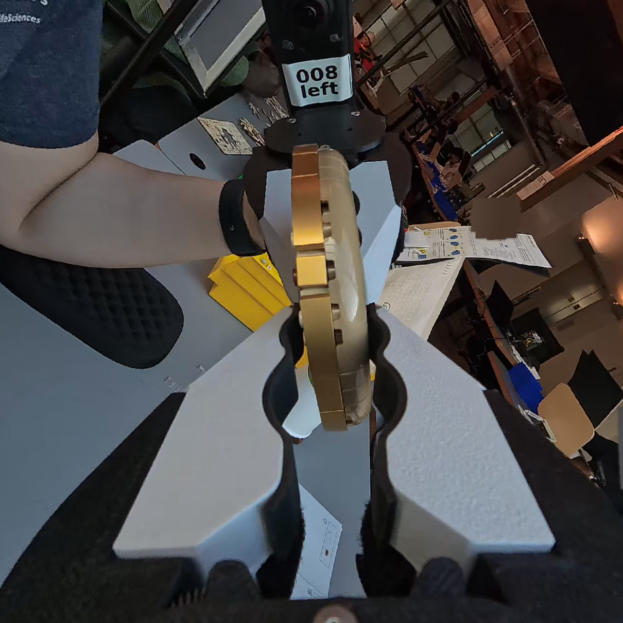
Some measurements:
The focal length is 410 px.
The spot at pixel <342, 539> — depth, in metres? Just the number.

0.519

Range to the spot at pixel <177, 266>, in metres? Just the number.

0.591

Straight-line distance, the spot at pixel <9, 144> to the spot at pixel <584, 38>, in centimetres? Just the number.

557.2

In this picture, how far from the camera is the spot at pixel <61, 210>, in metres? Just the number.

0.374

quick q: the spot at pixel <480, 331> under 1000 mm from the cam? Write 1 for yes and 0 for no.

0

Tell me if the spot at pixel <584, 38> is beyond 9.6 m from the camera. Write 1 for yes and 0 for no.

0

